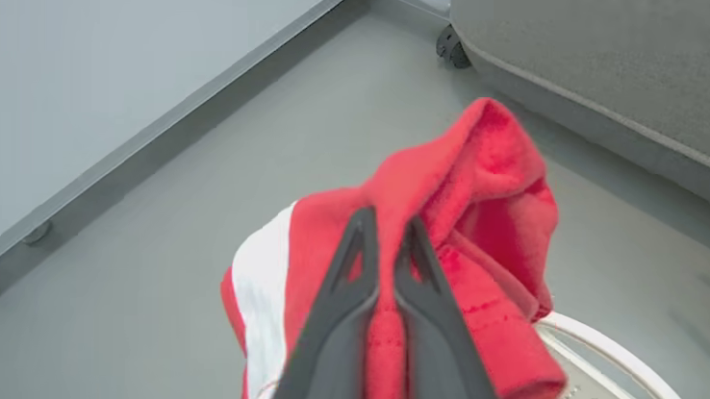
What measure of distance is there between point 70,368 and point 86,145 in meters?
0.238

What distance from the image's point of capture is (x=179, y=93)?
57.1cm

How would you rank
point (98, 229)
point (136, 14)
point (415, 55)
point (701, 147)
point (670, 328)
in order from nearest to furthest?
point (701, 147) → point (670, 328) → point (136, 14) → point (98, 229) → point (415, 55)

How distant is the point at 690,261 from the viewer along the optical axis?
45.0cm

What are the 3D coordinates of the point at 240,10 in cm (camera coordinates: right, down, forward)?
(-13.7, -23.0, 57.1)

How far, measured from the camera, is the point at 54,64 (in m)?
0.455

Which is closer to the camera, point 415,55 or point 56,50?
point 56,50

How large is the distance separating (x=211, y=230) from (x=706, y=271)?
529mm

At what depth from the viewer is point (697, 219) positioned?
471mm

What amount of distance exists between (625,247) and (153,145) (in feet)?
1.950

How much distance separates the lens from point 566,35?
39.8 centimetres

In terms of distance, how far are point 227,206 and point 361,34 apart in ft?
1.106

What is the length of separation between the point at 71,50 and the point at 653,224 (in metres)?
0.613

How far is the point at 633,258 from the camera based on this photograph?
0.461 metres

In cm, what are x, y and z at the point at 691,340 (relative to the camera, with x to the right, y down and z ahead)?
(30.8, 13.0, 41.2)

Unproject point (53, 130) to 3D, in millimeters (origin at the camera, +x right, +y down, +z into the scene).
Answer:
(-310, -72, 487)

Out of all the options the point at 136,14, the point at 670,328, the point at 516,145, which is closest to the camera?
the point at 516,145

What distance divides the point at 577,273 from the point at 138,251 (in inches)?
19.26

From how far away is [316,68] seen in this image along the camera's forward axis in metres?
0.688

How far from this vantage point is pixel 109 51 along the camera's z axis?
486 mm

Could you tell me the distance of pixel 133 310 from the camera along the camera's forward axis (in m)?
0.519

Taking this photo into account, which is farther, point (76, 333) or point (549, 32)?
point (76, 333)

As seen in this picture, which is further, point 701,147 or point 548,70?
point 548,70
